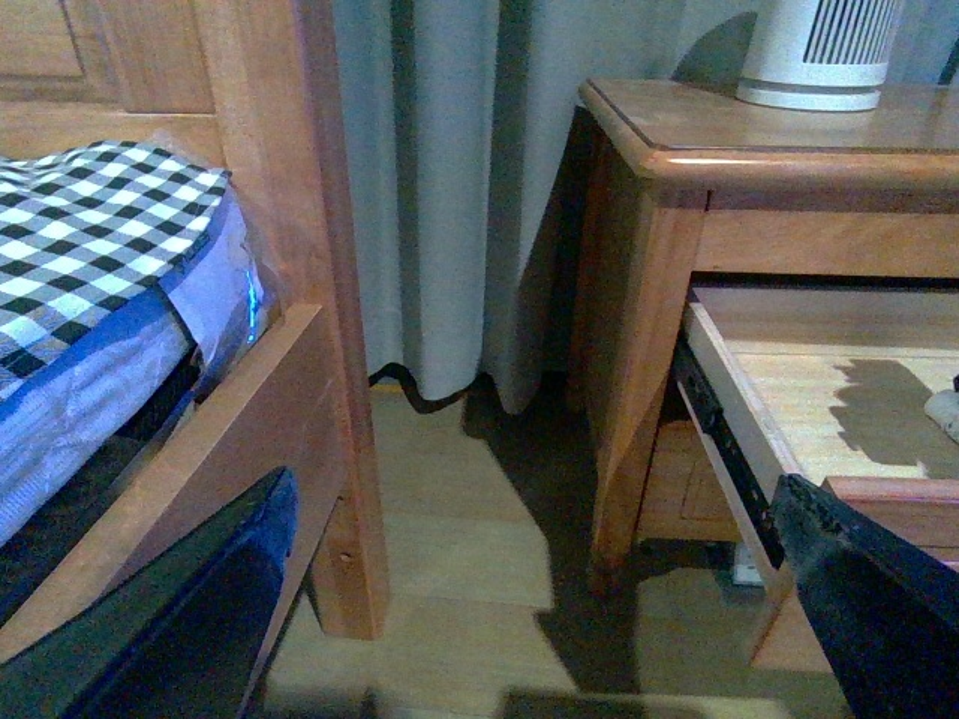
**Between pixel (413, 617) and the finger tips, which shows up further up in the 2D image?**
the finger tips

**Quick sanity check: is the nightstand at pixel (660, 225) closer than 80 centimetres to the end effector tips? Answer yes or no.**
yes

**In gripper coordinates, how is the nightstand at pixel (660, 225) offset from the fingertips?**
11.9 centimetres right, 5.3 centimetres down, 33.4 centimetres forward

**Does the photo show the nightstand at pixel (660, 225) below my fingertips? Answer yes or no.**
no

